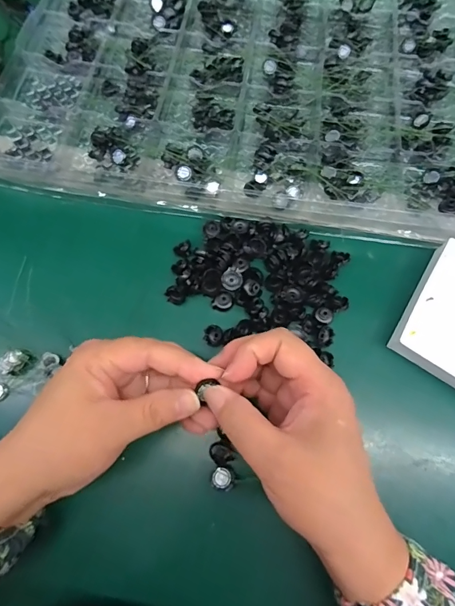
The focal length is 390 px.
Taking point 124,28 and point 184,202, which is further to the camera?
point 124,28

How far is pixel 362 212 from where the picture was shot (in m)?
0.33

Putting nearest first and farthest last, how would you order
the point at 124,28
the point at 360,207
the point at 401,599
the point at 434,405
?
the point at 401,599 < the point at 434,405 < the point at 360,207 < the point at 124,28

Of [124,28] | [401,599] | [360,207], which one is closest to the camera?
[401,599]

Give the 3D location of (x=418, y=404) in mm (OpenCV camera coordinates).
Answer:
(141, 74, 292)

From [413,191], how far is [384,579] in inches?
10.64

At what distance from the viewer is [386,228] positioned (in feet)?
1.06

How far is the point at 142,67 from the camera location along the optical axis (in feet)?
1.15

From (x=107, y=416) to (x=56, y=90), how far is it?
1.023 ft

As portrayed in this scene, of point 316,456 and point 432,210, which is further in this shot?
point 432,210

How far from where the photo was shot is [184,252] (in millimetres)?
316

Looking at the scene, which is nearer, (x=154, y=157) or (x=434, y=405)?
(x=434, y=405)

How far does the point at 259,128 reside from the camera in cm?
34.0

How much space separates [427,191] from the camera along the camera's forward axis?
12.40 inches

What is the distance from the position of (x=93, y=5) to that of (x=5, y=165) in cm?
20.9

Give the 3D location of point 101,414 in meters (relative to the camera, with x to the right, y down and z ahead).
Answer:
(-0.063, 0.055, 0.206)

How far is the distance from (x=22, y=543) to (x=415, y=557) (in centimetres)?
21.0

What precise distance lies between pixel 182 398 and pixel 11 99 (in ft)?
1.03

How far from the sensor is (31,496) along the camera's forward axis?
0.22 m

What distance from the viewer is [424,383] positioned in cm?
29.4

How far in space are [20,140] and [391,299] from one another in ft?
1.13

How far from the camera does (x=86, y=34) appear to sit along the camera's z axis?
366mm

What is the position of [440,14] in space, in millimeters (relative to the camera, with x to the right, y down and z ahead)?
(223, -301, 367)
